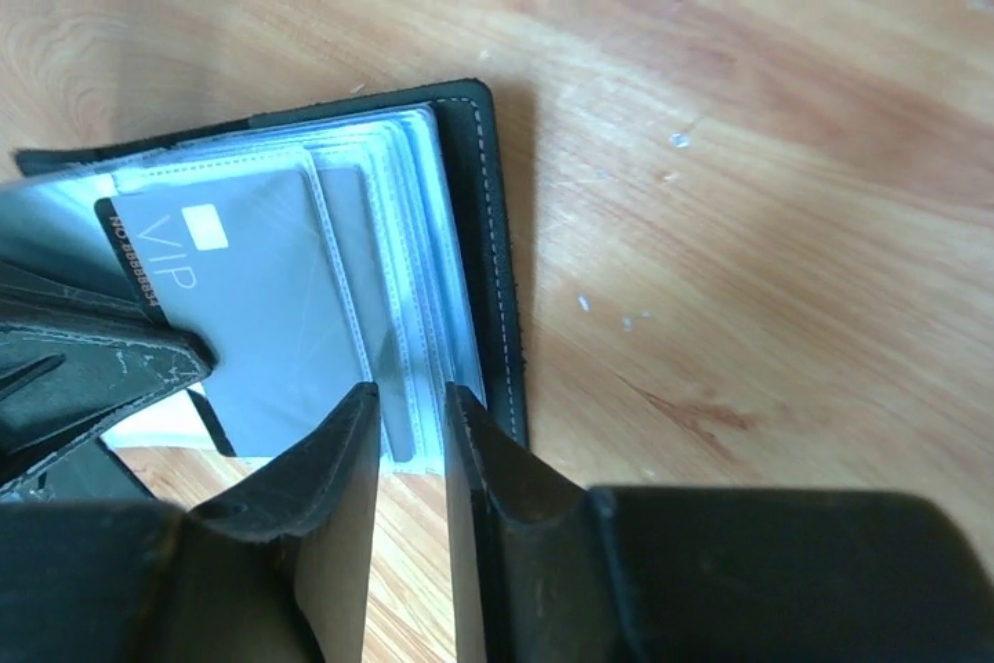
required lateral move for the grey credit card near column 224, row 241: left
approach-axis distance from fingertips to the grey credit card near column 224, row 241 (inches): 0.9
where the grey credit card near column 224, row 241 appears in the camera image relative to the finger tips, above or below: above
